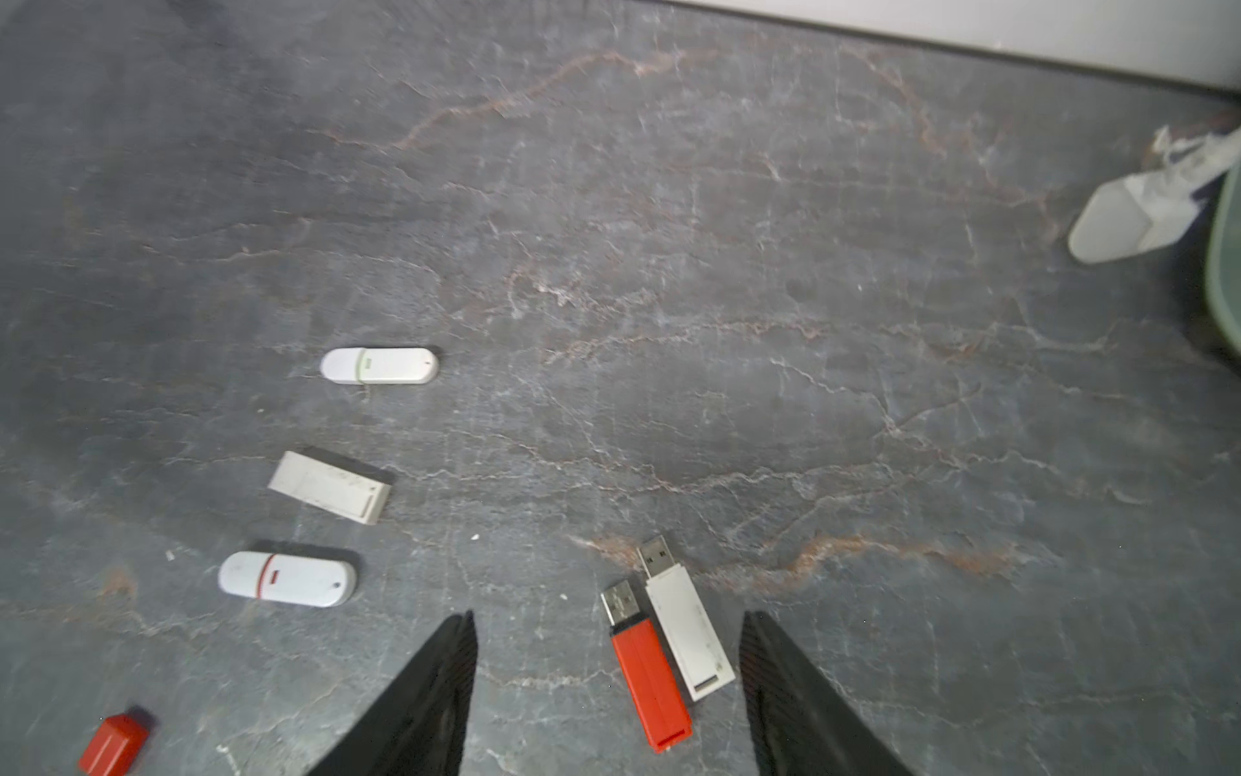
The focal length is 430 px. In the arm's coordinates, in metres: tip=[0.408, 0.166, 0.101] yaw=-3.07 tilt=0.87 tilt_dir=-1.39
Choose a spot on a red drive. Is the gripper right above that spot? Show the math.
Red drive: pixel (649, 685)
Where the gripper would land: (636, 612)
Gap right in the picture ≈ 0.004 m
Gap up in the picture ≈ -0.023 m
Picture right, in the arm's axes = (cos(yaw), sin(yaw)) = (cos(-3.07), sin(-3.07)) = (-0.997, -0.072)
Picture up, in the arm's axes = (-sin(yaw), cos(yaw)) = (0.072, -0.997)
Move = gap right × picture right + gap up × picture up = 0.004 × (-0.997, -0.072) + (-0.023) × (0.072, -0.997) = (-0.006, 0.023) m
New position = tip + move = (0.408, 0.166) + (-0.006, 0.023) = (0.402, 0.189) m
Length of the move = √((-0.006)² + 0.023²) = 0.024 m
Lined up (within 0.02 m)? 0.024 ≥ 0.02, so no
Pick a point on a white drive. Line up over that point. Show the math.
White drive: pixel (689, 635)
Where the gripper would land: (636, 612)
Gap right in the picture ≈ 0.020 m
Gap up in the picture ≈ -0.007 m
Picture right, in the arm's axes = (cos(yaw), sin(yaw)) = (cos(-3.07), sin(-3.07)) = (-0.997, -0.072)
Picture up, in the arm's axes = (-sin(yaw), cos(yaw)) = (0.072, -0.997)
Move = gap right × picture right + gap up × picture up = 0.020 × (-0.997, -0.072) + (-0.007) × (0.072, -0.997) = (-0.020, 0.006) m
New position = tip + move = (0.408, 0.166) + (-0.020, 0.006) = (0.388, 0.172) m
Length of the move = √((-0.020)² + 0.006²) = 0.021 m
Lined up before moving (within 0.02 m)? 0.021 ≥ 0.02, so no
